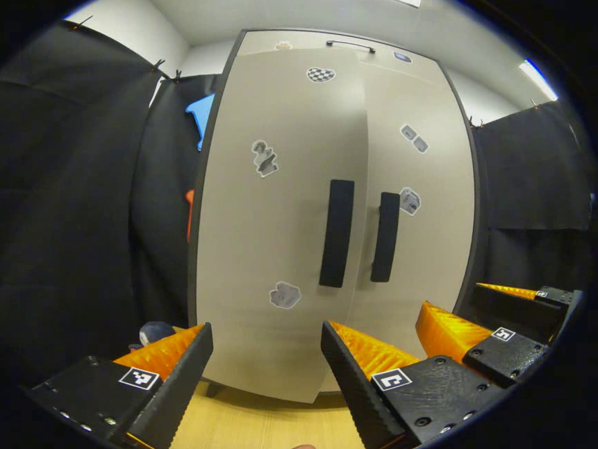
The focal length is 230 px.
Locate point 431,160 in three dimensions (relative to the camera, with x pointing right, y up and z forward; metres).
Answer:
(0.260, 0.141, 0.360)

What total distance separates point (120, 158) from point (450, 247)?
118.8 cm

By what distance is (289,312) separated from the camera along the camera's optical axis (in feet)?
0.96

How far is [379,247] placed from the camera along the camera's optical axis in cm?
32.7

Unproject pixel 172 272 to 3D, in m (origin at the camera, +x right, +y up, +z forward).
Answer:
(-0.580, -0.250, 0.886)

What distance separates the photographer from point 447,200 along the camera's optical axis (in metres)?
0.36

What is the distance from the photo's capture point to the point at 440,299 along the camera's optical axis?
35.3 cm

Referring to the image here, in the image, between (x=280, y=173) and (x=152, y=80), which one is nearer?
(x=280, y=173)

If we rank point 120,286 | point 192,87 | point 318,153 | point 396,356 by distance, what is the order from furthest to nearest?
point 192,87 → point 120,286 → point 318,153 → point 396,356

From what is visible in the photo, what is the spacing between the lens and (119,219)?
727 mm

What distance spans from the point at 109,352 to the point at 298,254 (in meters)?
1.02

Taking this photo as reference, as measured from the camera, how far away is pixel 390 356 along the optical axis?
0.321ft

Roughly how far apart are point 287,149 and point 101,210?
2.703ft

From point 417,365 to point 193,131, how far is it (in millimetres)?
1250

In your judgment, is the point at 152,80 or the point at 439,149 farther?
the point at 152,80

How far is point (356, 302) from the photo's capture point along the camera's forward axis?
0.36 m

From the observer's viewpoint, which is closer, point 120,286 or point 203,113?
point 120,286

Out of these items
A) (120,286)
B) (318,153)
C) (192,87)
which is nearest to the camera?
(318,153)

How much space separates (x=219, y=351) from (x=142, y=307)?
866mm

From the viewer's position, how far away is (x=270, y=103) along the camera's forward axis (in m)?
0.31

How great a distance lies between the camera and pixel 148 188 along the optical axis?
85.8 centimetres

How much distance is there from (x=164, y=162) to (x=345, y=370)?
3.725 ft

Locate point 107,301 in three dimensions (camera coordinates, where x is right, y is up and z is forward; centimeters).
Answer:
(-77.8, -36.0, 60.5)
